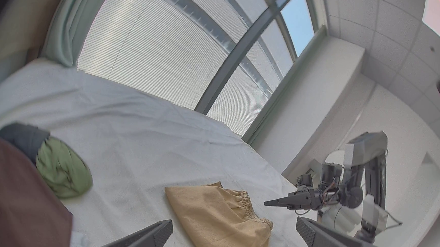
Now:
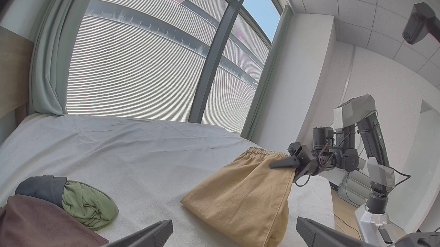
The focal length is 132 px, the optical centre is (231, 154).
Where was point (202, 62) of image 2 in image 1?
[224, 57]
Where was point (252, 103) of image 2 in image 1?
[262, 111]
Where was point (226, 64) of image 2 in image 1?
[246, 66]
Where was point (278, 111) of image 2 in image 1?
[285, 125]
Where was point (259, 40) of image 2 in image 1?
[287, 51]
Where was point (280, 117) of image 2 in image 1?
[285, 131]
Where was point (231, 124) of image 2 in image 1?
[236, 125]
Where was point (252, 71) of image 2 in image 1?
[270, 80]
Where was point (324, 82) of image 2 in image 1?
[337, 109]
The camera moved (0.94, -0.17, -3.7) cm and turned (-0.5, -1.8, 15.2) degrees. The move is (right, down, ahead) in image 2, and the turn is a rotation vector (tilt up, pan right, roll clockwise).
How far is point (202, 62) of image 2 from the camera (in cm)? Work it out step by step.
Same point in image 1: (224, 57)
Lens distortion: too large to triangulate
Depth ≈ 130.8 cm
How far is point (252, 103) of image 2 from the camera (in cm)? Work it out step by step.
Same point in image 1: (262, 111)
Lens distortion: small
Corrected for the turn = (262, 111) rotated by (0.5, 1.8, -15.2) degrees = (254, 102)
Disparity in x = 254 - 252 = 2 px, too small to triangulate
Depth ≈ 204.9 cm
